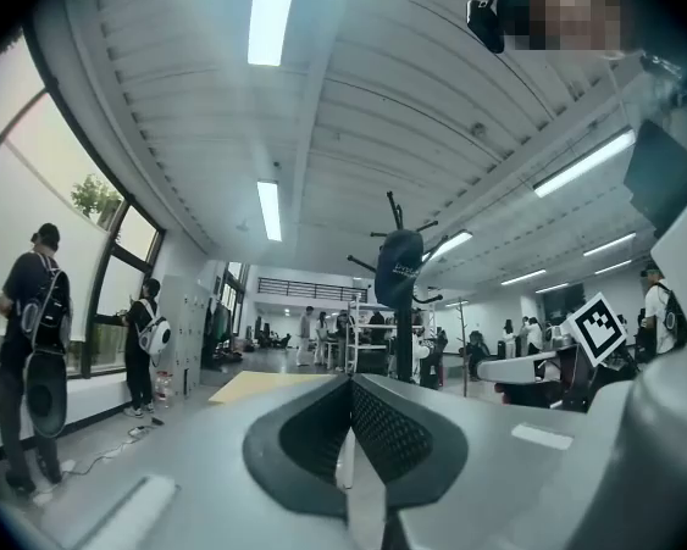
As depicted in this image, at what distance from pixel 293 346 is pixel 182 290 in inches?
139.37

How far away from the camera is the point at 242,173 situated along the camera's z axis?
185.6 cm

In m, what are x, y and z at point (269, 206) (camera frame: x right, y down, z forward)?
(-0.810, -0.752, 1.894)

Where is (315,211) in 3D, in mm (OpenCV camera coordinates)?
(-398, -901, 2542)

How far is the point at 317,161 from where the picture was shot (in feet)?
5.726

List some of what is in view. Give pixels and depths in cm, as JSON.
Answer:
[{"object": "cap", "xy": [398, 267], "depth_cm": 49.3}]

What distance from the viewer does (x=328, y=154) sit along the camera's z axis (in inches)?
65.22

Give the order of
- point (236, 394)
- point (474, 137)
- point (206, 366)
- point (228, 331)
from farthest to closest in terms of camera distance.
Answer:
point (228, 331) → point (206, 366) → point (474, 137) → point (236, 394)

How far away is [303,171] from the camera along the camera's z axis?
1.639m

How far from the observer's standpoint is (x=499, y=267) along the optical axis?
3.760 metres

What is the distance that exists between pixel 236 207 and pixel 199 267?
5.708 ft

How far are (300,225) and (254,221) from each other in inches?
29.82

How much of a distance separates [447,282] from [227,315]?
17.941 ft

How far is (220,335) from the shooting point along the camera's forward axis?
350.0 centimetres

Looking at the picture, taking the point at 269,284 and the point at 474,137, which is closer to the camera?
the point at 474,137

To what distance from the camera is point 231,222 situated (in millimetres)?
2771

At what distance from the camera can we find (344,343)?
4.205 metres

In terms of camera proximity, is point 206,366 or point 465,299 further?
point 465,299
